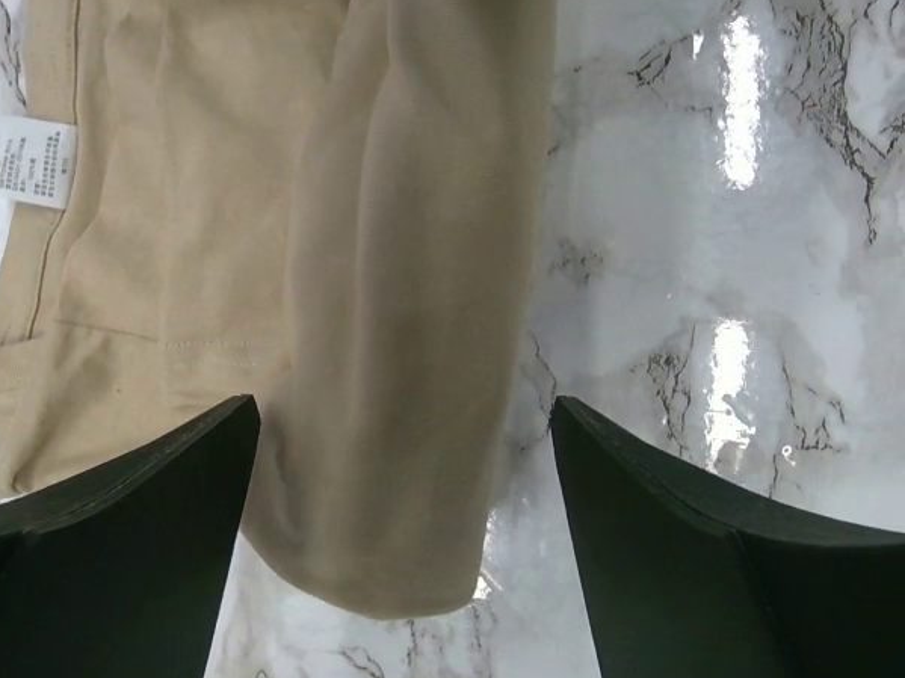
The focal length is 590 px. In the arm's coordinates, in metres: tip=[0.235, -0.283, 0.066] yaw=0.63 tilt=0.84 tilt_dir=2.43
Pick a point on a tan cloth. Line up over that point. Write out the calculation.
Tan cloth: at (363, 322)
Spot straight below the gripper: (400, 410)
Error right in the image ~ -0.006 m
Error up in the image ~ 0.023 m
Image right, in the arm's axes = (cos(yaw), sin(yaw)) = (cos(0.63), sin(0.63)) = (0.808, 0.589)
Image up, in the arm's axes = (-sin(yaw), cos(yaw)) = (-0.589, 0.808)
Move = error right * image right + error up * image up = -0.006 * (0.808, 0.589) + 0.023 * (-0.589, 0.808) = (-0.018, 0.015) m
Goal = tip + move = (0.235, -0.283) + (-0.018, 0.015) = (0.217, -0.268) m
Length of the move = sqrt((-0.018)**2 + 0.015**2) = 0.023 m
Lined up before the move (within 0.02 m)? 0.023 >= 0.02, so no
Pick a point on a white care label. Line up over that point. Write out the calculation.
White care label: at (30, 156)
Spot straight below the gripper: (400, 410)
Error right in the image ~ -0.163 m
Error up in the image ~ 0.084 m
Image right, in the arm's axes = (cos(yaw), sin(yaw)) = (cos(0.63), sin(0.63)) = (0.808, 0.589)
Image up, in the arm's axes = (-sin(yaw), cos(yaw)) = (-0.589, 0.808)
Move = error right * image right + error up * image up = -0.163 * (0.808, 0.589) + 0.084 * (-0.589, 0.808) = (-0.181, -0.028) m
Goal = tip + move = (0.235, -0.283) + (-0.181, -0.028) = (0.054, -0.311) m
Length of the move = sqrt((-0.181)**2 + (-0.028)**2) = 0.183 m
Lined up before the move (within 0.02 m)? 0.183 >= 0.02, so no
